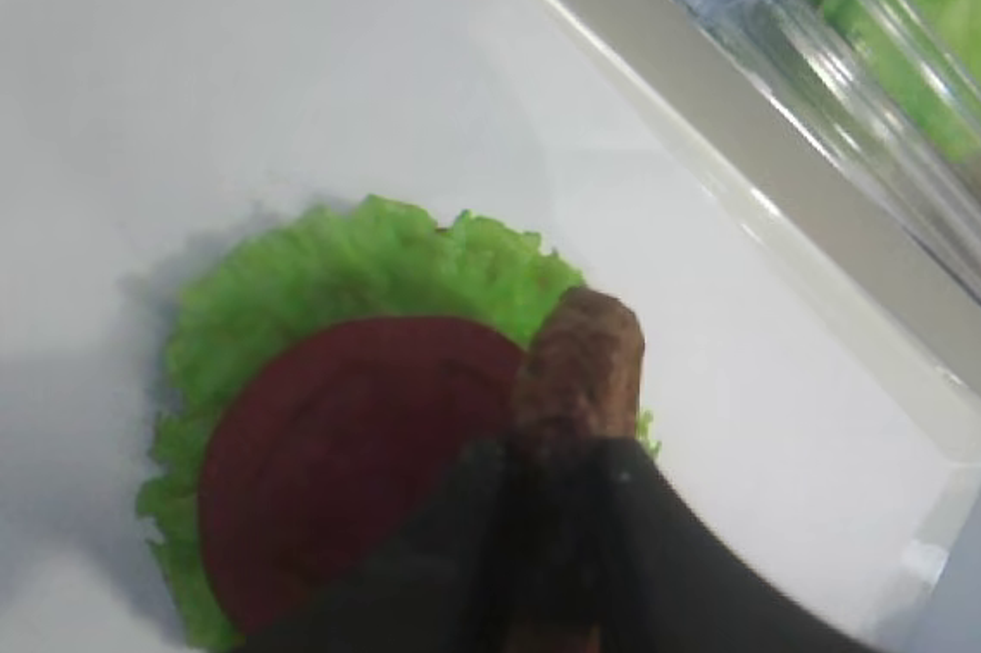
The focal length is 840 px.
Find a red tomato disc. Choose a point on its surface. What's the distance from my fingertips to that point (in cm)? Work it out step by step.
Where the fingertips would meet: pixel (553, 502), depth ≈ 12.2 cm
Red tomato disc: pixel (331, 447), depth ≈ 18.0 cm
Forward = object depth − fingertip depth = 18.0 − 12.2 = 5.8 cm
Right of the fingertips ≈ -4.8 cm
Down from the fingertips ≈ 0.0 cm
Distance = √(forward² + right² + down²) = √(5.8² + (-4.8)² + 0.0²) = 7.5 cm
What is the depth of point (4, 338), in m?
0.18
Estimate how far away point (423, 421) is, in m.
0.19
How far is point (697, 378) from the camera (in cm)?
25.0
